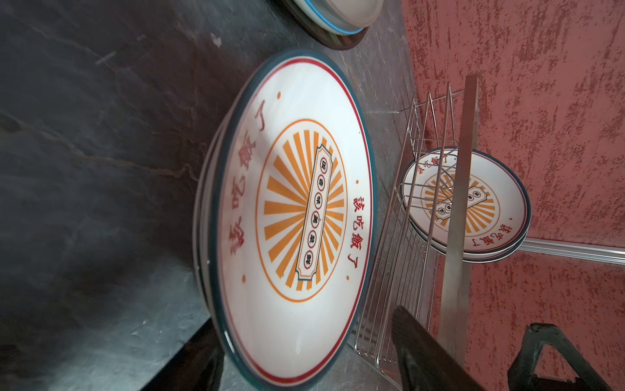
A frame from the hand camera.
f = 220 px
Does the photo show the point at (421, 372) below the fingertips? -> yes
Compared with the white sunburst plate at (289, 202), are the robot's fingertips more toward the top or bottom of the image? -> bottom
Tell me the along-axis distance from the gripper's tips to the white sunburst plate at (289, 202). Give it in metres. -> approx. 0.072m
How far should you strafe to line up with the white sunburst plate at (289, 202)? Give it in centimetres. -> left: 1.2cm
